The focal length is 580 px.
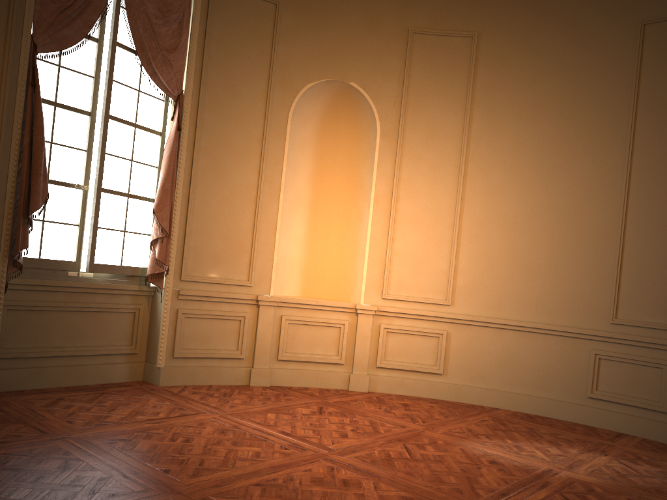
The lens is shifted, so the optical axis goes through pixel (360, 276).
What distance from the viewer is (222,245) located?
551 centimetres

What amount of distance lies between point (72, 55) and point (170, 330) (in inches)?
96.3

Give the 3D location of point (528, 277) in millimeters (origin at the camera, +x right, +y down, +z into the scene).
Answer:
(1668, 3, 5723)

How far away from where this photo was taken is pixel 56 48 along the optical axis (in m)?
4.41

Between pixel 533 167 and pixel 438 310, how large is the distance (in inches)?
67.8

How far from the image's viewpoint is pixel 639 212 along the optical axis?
5253 millimetres

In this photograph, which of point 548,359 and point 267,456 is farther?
point 548,359

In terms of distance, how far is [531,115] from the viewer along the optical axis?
578 centimetres

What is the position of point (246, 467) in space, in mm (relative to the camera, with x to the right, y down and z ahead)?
(-652, 1096, 3312)

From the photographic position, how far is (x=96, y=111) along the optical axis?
4874 mm

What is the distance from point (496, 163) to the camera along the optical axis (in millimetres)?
5867

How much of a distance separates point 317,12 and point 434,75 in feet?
4.41

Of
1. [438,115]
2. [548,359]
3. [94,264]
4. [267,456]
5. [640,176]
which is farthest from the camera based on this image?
[438,115]

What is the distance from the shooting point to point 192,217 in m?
5.34

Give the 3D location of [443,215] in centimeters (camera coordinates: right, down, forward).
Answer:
(86, -63, 596)

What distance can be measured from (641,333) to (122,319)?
184 inches

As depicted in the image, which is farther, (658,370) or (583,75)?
(583,75)

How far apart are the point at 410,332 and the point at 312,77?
2772 mm

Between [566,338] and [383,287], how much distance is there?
186 cm

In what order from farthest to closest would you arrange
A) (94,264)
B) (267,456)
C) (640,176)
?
(640,176)
(94,264)
(267,456)

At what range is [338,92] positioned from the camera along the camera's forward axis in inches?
240

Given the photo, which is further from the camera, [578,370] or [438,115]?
[438,115]

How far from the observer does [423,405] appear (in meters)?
5.54
